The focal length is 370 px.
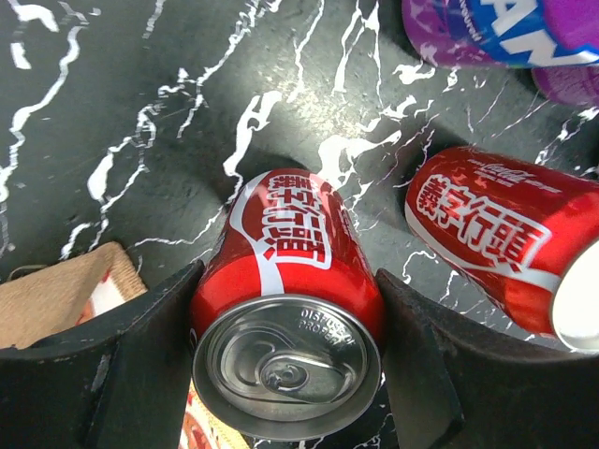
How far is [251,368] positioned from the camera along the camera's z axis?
10.4 centimetres

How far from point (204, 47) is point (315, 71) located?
5.7cm

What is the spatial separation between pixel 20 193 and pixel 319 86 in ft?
0.549

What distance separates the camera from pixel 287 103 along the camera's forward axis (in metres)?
0.195

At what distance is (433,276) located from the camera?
0.253m

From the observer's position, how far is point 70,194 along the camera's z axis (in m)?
0.195

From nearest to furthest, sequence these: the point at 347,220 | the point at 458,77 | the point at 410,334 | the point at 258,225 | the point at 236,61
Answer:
the point at 410,334
the point at 258,225
the point at 347,220
the point at 236,61
the point at 458,77

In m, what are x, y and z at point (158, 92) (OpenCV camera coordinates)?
(-0.067, -0.068, 0.183)

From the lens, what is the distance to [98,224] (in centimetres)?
20.3

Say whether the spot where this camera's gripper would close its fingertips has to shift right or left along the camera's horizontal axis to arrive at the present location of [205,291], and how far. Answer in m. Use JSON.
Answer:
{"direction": "left", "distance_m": 0.024}

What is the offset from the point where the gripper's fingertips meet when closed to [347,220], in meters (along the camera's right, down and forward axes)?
(0.025, -0.022, 0.009)

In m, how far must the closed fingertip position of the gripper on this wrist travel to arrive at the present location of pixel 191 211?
0.086

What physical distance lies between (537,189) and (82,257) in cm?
22.4

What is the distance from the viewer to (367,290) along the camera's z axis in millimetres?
110

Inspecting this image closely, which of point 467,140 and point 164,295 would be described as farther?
point 467,140

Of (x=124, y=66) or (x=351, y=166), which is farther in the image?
(x=351, y=166)

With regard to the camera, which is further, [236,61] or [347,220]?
[236,61]

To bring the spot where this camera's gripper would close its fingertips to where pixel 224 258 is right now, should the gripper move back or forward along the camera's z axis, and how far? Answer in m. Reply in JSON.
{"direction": "back", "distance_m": 0.035}

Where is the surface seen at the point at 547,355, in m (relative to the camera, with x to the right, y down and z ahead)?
(0.043, 0.022, 0.062)

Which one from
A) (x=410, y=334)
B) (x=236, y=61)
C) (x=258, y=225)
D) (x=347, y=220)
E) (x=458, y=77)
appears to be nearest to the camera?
(x=410, y=334)

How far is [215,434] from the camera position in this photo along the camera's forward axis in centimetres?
26.2

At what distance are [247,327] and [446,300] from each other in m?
0.206

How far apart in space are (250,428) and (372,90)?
0.171 meters

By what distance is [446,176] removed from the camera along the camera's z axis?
0.188 meters

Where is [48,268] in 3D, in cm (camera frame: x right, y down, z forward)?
(-13.7, 2.3, 20.3)

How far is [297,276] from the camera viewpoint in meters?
0.102

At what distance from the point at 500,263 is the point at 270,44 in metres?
0.146
